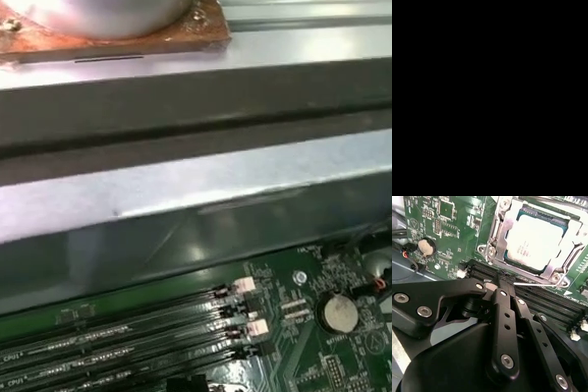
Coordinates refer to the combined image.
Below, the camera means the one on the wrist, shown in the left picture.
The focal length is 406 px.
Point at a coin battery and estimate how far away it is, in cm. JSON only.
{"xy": [339, 313], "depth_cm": 21.2}
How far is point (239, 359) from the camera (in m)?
0.197
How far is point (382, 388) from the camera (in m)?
0.213
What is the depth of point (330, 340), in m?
0.213
